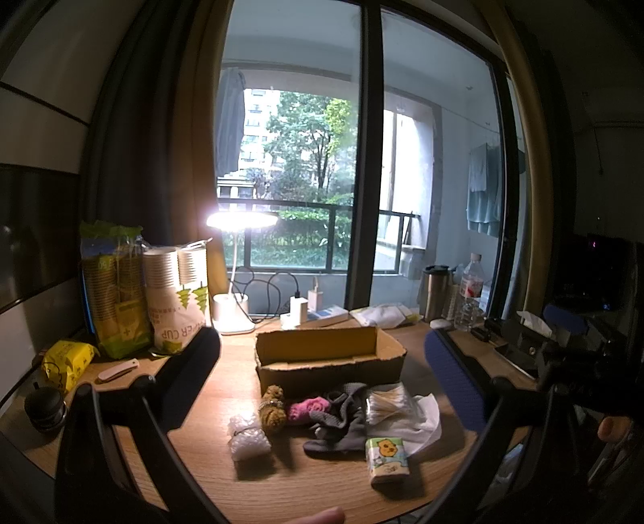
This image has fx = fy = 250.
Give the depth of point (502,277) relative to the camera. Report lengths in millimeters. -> approx. 1012 millimeters
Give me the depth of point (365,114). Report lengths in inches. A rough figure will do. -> approx. 29 inches
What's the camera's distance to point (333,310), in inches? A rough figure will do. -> approx. 28 inches
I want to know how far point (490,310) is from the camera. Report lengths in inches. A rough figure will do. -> approx. 42 inches
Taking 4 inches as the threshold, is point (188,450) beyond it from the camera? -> yes
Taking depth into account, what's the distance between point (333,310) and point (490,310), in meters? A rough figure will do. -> approx. 0.94 meters
